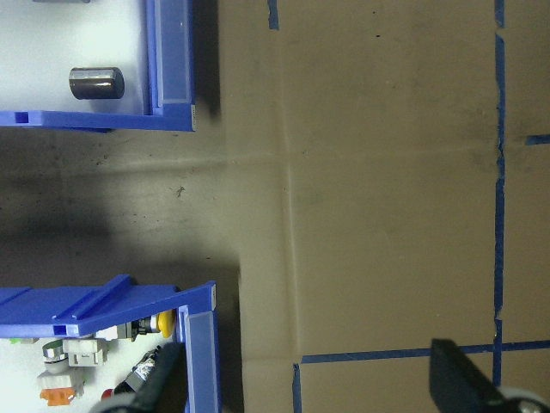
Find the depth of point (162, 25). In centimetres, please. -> 35.8
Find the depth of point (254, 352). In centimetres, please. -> 46.7
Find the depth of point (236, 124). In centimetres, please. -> 43.1
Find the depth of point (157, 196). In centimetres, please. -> 44.3
